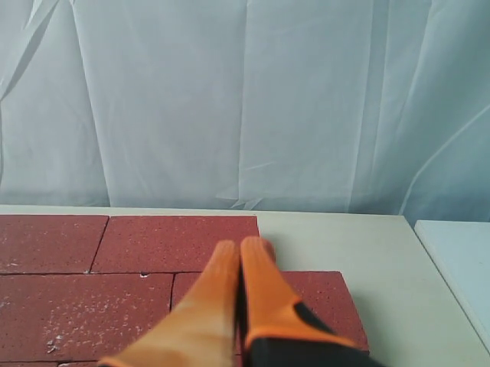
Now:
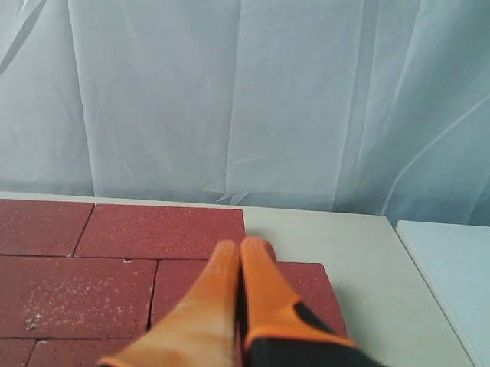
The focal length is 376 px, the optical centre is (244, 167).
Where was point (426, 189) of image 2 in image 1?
[445, 188]
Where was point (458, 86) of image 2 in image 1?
[477, 82]
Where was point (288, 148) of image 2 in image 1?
[301, 152]
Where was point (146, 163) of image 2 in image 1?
[158, 171]
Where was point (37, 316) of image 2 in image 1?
[58, 338]
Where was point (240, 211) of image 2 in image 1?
[255, 218]
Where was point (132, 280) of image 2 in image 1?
[149, 295]
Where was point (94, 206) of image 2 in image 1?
[109, 218]
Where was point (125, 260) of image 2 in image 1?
[142, 275]
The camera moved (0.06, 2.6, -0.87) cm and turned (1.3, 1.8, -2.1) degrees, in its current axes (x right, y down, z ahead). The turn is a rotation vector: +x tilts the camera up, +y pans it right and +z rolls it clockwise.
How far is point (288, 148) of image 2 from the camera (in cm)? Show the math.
Match in image 1: (301, 152)
Lens distortion: small
With the camera's turn undone = (301, 152) rotated by (-1.3, -1.8, 2.1) degrees = (289, 162)
Shift in y = 162 − 148 = 14 px
Pixels from centre = 162 − 167 = -5 px
Depth = (focal length × move down − pixels from centre × move ahead) ÷ shift = (376 × 2.6 − (-5) × (-0.87)) ÷ 14 = (977.6 − 4.35) ÷ 14 = 973.25 ÷ 14 = 69.5 cm
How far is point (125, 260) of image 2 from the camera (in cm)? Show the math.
Match in image 1: (142, 275)
Lens distortion: small
With the camera's turn undone = (142, 275) rotated by (-1.3, -1.8, 2.1) degrees = (124, 281)
Shift in y = 281 − 260 = 21 px
Pixels from centre = 281 − 167 = 114 px
Depth = (focal length × move down − pixels from centre × move ahead) ÷ shift = (376 × 2.6 − 114 × (-0.87)) ÷ 21 = (977.6 − (-99.18)) ÷ 21 = 1076.78 ÷ 21 = 51.3 cm
